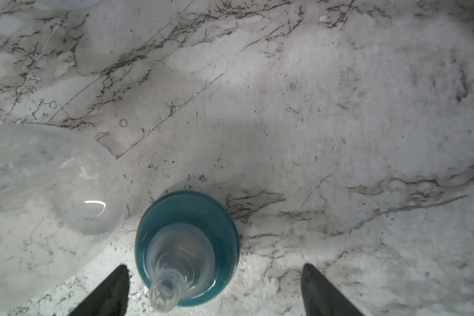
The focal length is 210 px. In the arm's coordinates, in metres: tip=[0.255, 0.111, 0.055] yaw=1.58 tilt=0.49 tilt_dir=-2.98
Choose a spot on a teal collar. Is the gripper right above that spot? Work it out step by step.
Teal collar: at (186, 206)
Where the gripper would land: (219, 260)
Gap right in the image: about -0.020 m
Gap up in the image: about 0.027 m
Image right, in the arm's axes = (cos(yaw), sin(yaw)) = (cos(1.58), sin(1.58)) = (-0.009, 1.000)
Image up, in the arm's axes = (-sin(yaw), cos(yaw)) = (-1.000, -0.009)
Move = gap right * image right + gap up * image up = -0.020 * (-0.009, 1.000) + 0.027 * (-1.000, -0.009) = (-0.027, -0.020) m
Goal = tip + move = (0.255, 0.111) + (-0.027, -0.020) = (0.228, 0.091) m
Length of the move = sqrt((-0.027)^2 + (-0.020)^2) = 0.034 m
Lined up (within 0.02 m)? 0.034 >= 0.02, so no
